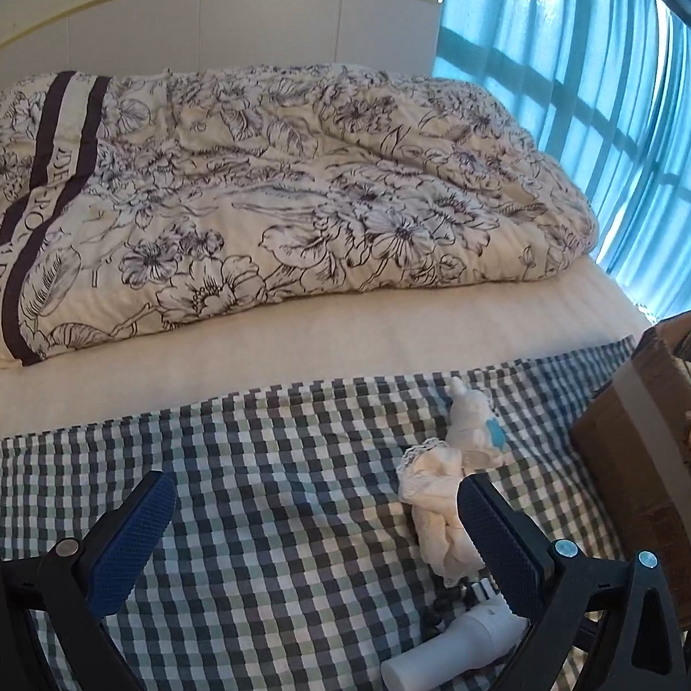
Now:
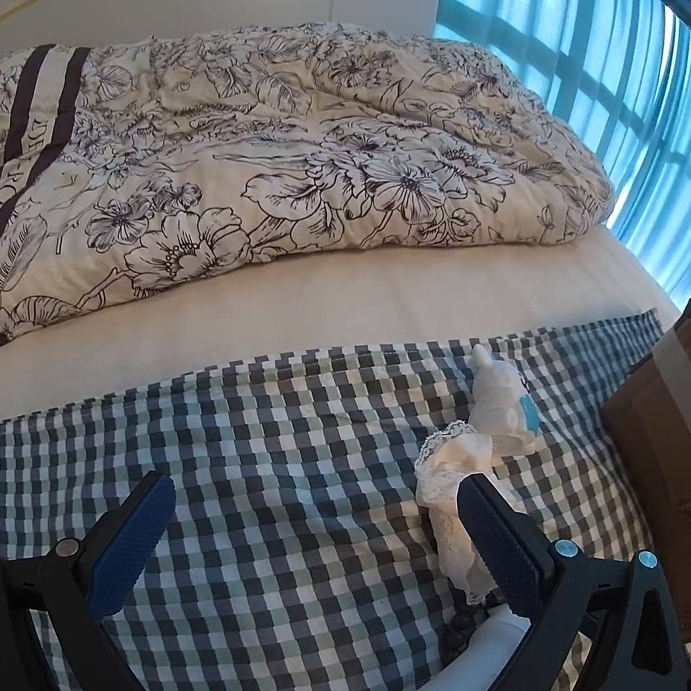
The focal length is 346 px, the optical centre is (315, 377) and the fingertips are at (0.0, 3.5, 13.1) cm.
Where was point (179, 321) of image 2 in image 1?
[202, 351]
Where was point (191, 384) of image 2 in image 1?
[218, 407]
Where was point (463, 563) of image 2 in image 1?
[440, 551]
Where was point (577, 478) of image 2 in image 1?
[543, 488]
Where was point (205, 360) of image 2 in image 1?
[228, 387]
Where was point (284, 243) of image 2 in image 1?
[295, 287]
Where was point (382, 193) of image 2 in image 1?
[379, 244]
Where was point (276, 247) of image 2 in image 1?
[287, 290]
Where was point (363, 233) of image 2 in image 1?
[362, 279]
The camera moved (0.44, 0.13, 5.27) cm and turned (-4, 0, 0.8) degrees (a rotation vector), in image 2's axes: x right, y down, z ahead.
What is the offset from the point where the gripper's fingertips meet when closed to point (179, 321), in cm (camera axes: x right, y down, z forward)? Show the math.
Match in image 1: (202, 351)
Lens distortion: too large to triangulate
Depth by eye ≈ 27.4 cm
Right of the camera ≈ -11.5 cm
Down from the camera ≈ -4.8 cm
From the fingertips = (right, down, depth) - fingertips = (-11.5, -4.8, 27.4) - (0.0, 3.5, 13.1) = (-11.5, -8.3, 14.3) cm
Between the fingers? no
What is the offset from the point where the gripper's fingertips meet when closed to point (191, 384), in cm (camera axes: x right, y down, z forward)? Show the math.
Match in image 1: (218, 407)
Lens distortion: too large to triangulate
Depth by eye ≈ 22.7 cm
Right of the camera ≈ -8.5 cm
Down from the camera ≈ 0.4 cm
From the fingertips = (right, down, depth) - fingertips = (-8.5, 0.4, 22.7) - (0.0, 3.5, 13.1) = (-8.5, -3.1, 9.6) cm
Between the fingers? no
